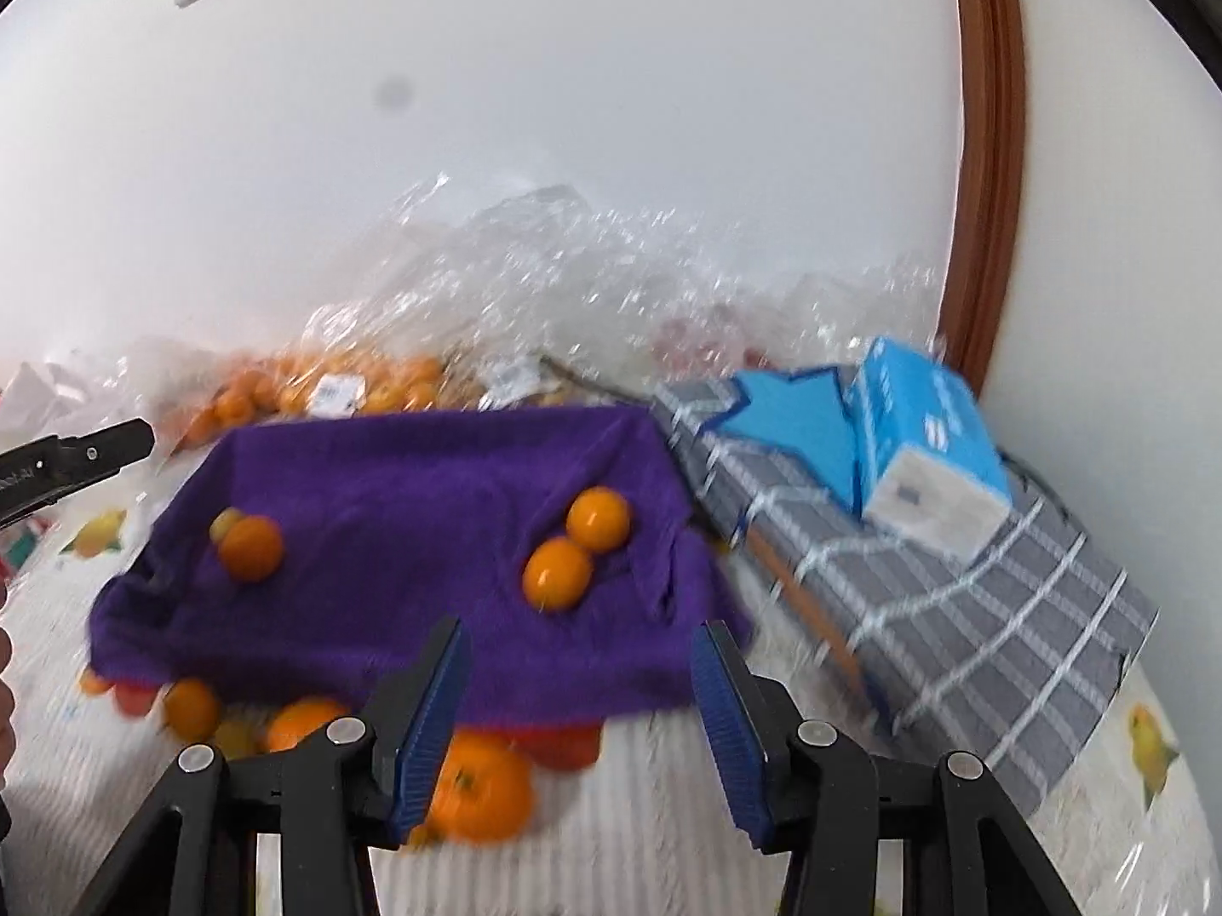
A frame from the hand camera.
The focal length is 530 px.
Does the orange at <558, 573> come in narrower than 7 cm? Yes
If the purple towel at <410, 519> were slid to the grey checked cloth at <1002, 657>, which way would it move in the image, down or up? Down
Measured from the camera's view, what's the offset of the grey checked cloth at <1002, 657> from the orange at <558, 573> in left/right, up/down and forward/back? 22.8 cm right, 4.7 cm down, 5.0 cm back
